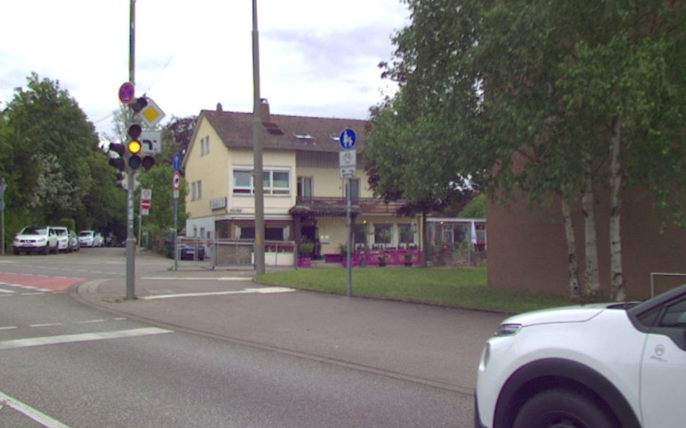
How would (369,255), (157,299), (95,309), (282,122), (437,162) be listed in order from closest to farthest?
(437,162) → (95,309) → (157,299) → (369,255) → (282,122)

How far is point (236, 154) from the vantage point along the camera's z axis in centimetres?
4452

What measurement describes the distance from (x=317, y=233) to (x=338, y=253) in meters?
2.04

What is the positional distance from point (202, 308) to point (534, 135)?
6.16 metres

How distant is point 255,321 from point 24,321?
344 centimetres

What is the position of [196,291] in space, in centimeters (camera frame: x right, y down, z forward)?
(-320, 164, 1550)

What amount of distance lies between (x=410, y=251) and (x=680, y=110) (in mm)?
39506

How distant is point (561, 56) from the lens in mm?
9843

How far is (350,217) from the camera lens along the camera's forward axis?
47311 millimetres

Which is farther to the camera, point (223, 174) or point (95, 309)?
point (223, 174)

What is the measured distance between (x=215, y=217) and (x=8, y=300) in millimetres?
33216

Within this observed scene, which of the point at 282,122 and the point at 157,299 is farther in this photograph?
the point at 282,122

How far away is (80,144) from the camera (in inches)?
1930

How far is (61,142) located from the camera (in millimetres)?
47195

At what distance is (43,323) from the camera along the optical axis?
415 inches

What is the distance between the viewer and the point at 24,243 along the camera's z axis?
124ft

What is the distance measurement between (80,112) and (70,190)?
219 inches

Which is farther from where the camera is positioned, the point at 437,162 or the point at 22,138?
the point at 22,138

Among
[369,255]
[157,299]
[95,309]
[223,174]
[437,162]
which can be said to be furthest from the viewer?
[369,255]

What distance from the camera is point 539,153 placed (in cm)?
1249

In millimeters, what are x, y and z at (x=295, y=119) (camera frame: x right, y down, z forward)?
(-3539, -6699, 52246)

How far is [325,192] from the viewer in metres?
48.7

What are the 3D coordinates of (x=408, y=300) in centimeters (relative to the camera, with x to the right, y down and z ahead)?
(119, 155, 1345)
